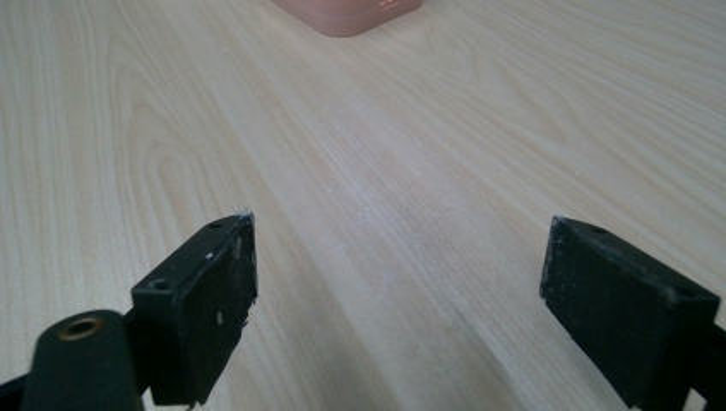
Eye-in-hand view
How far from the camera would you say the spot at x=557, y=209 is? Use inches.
6.1 in
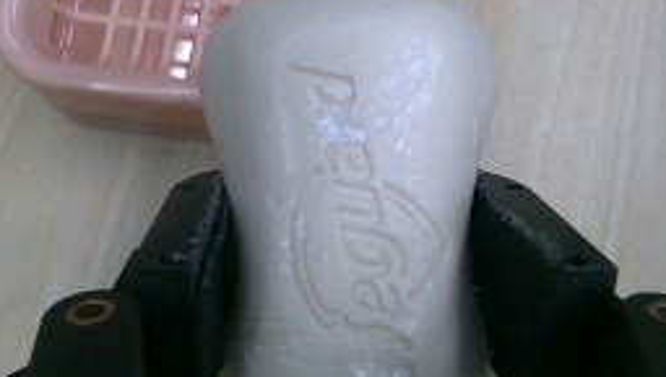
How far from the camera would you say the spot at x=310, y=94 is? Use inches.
3.0 in
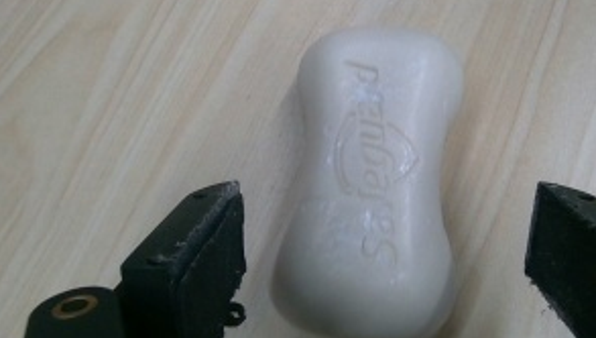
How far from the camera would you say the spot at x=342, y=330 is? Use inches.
4.4 in
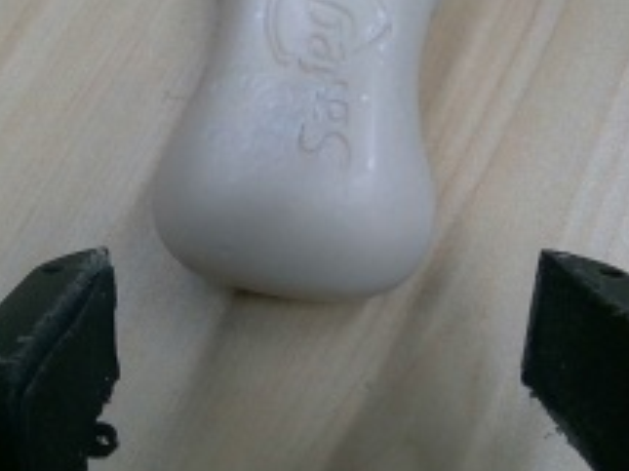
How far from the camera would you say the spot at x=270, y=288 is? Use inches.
4.4 in
